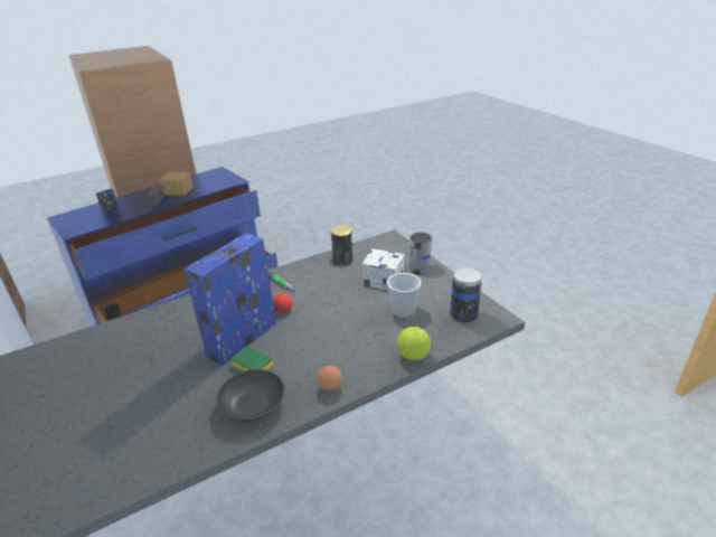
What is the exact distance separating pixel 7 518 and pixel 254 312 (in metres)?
0.646

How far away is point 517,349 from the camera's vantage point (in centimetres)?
267.5

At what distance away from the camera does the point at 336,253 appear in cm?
165.2

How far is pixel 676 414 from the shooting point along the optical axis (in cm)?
228.3

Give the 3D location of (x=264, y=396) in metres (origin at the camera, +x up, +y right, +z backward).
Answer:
(-0.298, -0.218, -1.202)

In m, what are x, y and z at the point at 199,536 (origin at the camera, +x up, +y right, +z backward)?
(-0.981, -0.580, -1.889)

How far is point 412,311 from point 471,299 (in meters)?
0.171

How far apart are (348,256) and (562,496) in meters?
1.257

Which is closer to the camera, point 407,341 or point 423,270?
point 407,341

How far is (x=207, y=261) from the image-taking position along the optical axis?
1.206m

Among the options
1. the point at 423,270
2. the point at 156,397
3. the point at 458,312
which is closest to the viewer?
the point at 156,397

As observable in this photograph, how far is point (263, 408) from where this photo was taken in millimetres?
1171

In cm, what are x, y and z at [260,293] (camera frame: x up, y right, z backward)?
(-6.5, -25.4, -134.1)

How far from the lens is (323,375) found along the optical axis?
118.8 cm

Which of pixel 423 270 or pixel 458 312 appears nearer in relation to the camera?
pixel 458 312

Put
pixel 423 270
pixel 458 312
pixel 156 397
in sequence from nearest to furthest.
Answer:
pixel 156 397
pixel 458 312
pixel 423 270

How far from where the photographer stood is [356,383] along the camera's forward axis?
123.4 cm

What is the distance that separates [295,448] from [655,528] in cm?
138.8

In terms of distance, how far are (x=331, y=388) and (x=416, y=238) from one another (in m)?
0.576

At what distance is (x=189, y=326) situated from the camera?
1442 mm

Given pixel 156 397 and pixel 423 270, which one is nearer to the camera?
pixel 156 397

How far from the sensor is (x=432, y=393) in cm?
244.1

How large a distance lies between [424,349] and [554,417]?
134.0 centimetres
